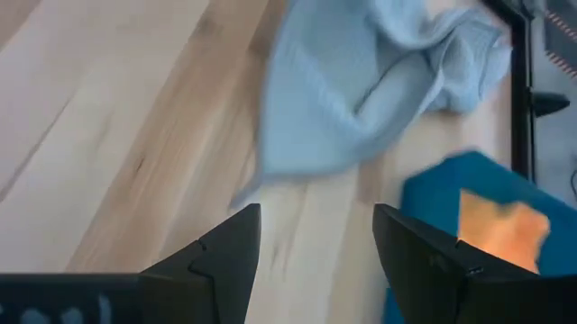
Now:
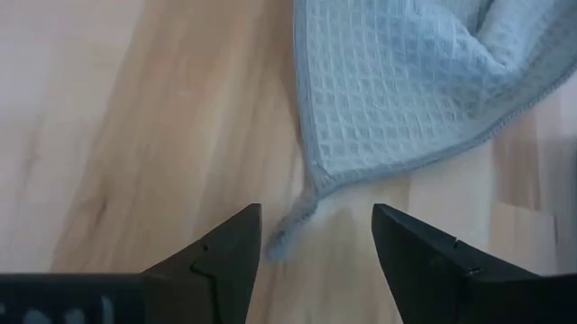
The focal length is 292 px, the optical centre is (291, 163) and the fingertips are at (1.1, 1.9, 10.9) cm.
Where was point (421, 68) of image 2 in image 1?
[325, 124]
